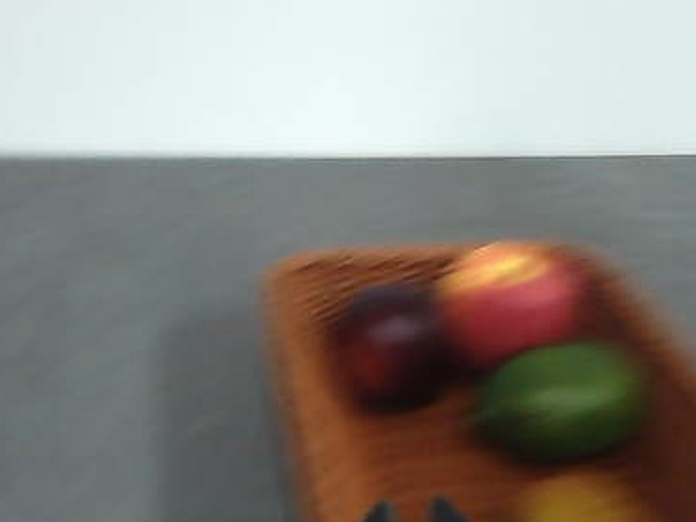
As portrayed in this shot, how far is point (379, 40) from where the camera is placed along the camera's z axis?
732 mm

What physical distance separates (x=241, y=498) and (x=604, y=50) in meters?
0.556

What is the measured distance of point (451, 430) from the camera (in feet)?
1.387

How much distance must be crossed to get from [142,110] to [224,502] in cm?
42.5

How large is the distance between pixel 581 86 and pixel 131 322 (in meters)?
0.474

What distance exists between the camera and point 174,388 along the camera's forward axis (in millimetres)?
462

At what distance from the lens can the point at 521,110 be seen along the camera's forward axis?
785mm

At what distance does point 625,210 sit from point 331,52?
0.277 meters

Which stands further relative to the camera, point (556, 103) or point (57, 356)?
point (556, 103)

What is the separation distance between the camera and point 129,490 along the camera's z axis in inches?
15.45

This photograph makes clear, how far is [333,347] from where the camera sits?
1.450 ft

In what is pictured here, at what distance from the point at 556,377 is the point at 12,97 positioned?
1.681 feet

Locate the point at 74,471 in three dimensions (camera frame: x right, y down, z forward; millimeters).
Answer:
(-126, 98, 403)

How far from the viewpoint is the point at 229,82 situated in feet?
2.388

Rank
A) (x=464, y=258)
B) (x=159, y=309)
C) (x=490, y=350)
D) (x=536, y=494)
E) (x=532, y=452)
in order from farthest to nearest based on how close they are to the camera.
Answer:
1. (x=159, y=309)
2. (x=464, y=258)
3. (x=490, y=350)
4. (x=532, y=452)
5. (x=536, y=494)

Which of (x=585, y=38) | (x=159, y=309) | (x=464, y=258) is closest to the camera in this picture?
(x=464, y=258)

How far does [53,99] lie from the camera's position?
0.712m

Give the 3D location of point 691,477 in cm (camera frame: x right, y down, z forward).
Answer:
(15.1, 9.5, 36.3)

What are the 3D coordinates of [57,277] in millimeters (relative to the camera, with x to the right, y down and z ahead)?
(-183, 11, 561)

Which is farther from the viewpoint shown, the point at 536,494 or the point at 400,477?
the point at 400,477

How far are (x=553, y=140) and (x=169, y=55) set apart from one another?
350mm

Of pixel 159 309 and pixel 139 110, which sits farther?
pixel 139 110

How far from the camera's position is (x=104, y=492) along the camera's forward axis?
39.1 cm
